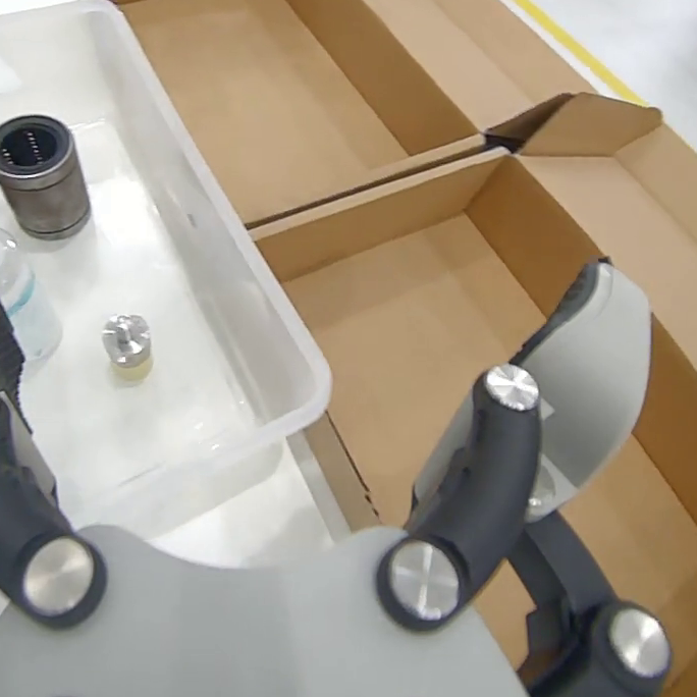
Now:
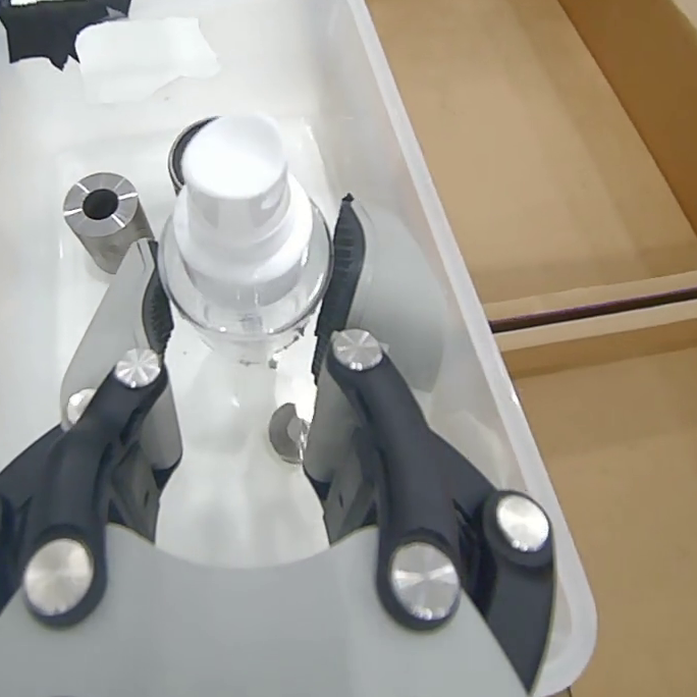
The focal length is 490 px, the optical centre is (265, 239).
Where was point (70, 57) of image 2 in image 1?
out of view
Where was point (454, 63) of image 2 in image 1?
[222, 64]
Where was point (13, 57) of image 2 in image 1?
out of view
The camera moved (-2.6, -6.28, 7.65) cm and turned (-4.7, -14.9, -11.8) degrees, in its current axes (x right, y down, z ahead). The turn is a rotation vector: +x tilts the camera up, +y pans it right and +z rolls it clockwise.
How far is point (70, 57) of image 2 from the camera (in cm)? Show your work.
In image 1: out of view, so can't triangulate
Depth by eye ≈ 25.5 cm
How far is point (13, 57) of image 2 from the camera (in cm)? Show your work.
In image 1: out of view, so can't triangulate
Depth by eye ≈ 24.8 cm
